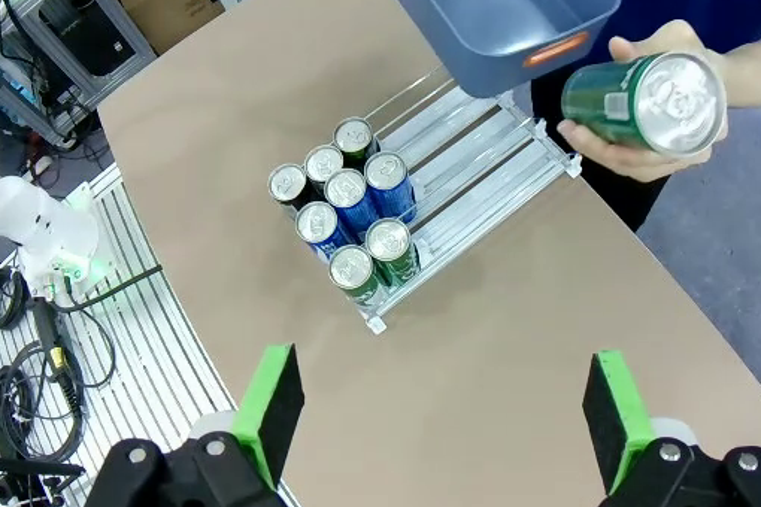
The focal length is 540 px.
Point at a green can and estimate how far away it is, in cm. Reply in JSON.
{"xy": [391, 246], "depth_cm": 60.8}
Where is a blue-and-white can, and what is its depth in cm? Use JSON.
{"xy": [387, 176], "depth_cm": 64.2}
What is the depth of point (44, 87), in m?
1.767
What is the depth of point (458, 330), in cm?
70.5
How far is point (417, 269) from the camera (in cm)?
69.9
